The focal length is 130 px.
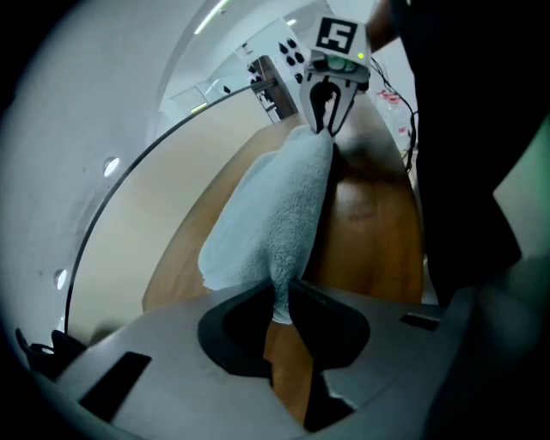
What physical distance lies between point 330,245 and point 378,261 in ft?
0.16

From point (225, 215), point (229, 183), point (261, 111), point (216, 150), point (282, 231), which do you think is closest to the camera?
point (282, 231)

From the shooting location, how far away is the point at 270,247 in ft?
0.38

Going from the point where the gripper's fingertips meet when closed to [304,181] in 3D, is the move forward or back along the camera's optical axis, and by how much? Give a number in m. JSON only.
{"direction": "forward", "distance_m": 0.029}

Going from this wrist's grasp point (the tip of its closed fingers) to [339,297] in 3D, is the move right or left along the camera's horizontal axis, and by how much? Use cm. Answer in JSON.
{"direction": "right", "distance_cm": 2.8}

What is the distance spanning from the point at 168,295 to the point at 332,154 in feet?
1.40

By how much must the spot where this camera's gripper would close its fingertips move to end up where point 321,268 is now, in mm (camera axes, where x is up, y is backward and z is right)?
(3, -12, 36)

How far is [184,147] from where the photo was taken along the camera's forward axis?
1.282 ft

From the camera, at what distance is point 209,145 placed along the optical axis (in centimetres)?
47.0

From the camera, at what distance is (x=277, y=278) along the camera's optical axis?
0.10 m

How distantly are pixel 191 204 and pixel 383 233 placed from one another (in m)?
0.55

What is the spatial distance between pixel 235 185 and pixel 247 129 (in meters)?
0.48

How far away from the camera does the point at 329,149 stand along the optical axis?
0.538ft

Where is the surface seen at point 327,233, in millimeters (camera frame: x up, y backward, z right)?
(-17, -140, 56)

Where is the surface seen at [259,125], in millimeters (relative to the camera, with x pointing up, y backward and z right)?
(566, -677, -113)

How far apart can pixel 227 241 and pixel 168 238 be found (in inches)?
14.87

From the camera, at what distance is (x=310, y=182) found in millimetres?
138

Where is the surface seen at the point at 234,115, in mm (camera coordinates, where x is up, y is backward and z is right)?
(528, -540, -223)

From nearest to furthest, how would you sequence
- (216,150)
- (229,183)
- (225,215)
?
(225,215) < (229,183) < (216,150)

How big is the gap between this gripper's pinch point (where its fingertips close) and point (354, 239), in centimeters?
7.8

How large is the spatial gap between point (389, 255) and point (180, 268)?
372 mm

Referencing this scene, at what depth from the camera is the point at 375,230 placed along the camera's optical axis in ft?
0.37

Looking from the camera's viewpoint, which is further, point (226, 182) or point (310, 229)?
point (226, 182)

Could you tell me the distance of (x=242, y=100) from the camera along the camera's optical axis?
564 mm

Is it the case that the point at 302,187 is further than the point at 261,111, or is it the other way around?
the point at 261,111

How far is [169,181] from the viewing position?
369 millimetres

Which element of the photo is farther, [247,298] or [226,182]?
[226,182]
